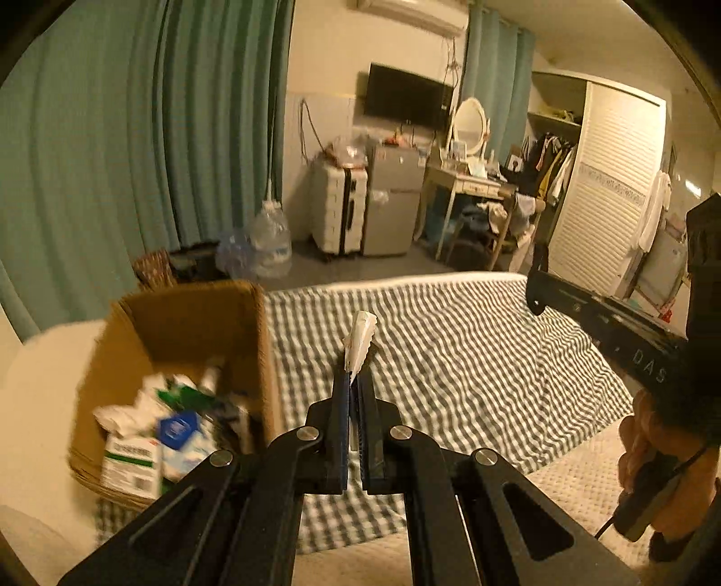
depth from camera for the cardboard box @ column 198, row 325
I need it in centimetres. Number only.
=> 37.0
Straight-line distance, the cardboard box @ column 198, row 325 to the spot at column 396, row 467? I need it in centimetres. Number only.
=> 38.1
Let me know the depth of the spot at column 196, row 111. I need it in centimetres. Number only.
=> 128.8
